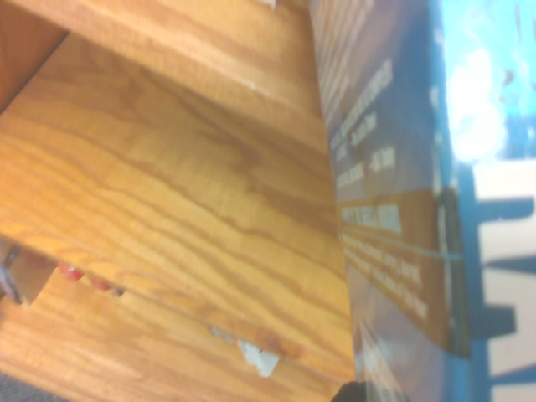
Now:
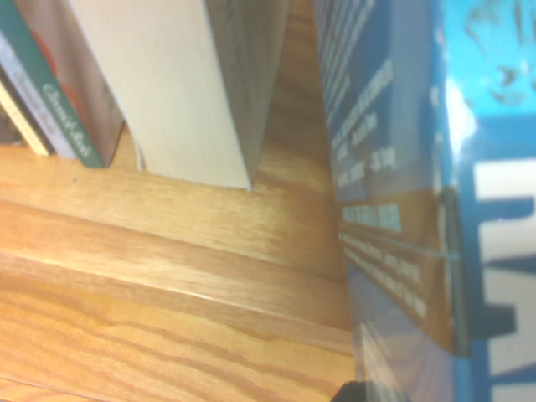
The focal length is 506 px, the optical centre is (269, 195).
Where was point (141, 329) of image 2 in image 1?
[135, 199]
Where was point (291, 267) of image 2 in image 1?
[297, 72]
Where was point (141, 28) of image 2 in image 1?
out of view
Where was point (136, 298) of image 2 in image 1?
[166, 69]
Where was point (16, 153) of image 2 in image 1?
out of view
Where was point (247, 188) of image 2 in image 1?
[272, 7]
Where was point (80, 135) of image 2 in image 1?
out of view
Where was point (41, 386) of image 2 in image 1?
[36, 226]
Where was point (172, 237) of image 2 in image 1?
[204, 26]
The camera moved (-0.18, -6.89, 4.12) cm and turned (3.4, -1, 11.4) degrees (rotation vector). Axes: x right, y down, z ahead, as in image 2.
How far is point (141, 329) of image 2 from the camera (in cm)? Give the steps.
In image 1: (135, 199)
Lens distortion: small
Corrected for the turn = (135, 199) rotated by (-3.4, 1, -11.4) degrees = (150, 254)
Parallax in y = 254 - 329 = -75 px
Pixels from centre = 254 - 195 = 59 px
Depth = (focal length × move down - pixels from centre × move ahead) / parallax = (506 × (-6.89) - 59 × 4.12) / (-75) = (-3486.34 - 243.08) / (-75) = -3729.42 / (-75) = 49.7 cm
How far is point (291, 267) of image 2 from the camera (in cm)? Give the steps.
In image 1: (297, 72)
Lens distortion: small
Corrected for the turn = (297, 72) rotated by (-3.4, 1, -11.4) degrees = (284, 99)
Parallax in y = 99 - 267 = -168 px
Pixels from centre = 99 - 195 = -96 px
Depth = (focal length × move down - pixels from centre × move ahead) / parallax = (506 × (-6.89) - (-96) × 4.12) / (-168) = (-3486.34 - (-395.52)) / (-168) = -3090.82 / (-168) = 18.4 cm
